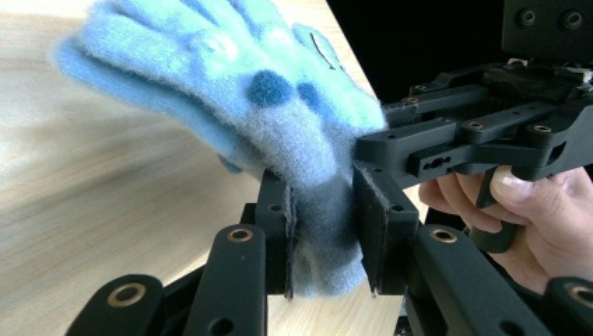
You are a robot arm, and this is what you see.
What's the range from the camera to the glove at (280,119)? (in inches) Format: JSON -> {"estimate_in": 3.2}
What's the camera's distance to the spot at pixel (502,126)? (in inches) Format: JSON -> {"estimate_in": 4.6}
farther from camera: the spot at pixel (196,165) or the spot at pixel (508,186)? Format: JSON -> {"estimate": "spot at pixel (196,165)"}
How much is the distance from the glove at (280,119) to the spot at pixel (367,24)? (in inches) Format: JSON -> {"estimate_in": 18.5}
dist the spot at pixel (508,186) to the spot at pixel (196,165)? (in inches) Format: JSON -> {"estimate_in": 6.0}
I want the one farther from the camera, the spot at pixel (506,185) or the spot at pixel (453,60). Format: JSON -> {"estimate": "spot at pixel (453,60)"}
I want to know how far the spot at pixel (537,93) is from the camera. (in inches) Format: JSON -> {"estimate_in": 5.3}
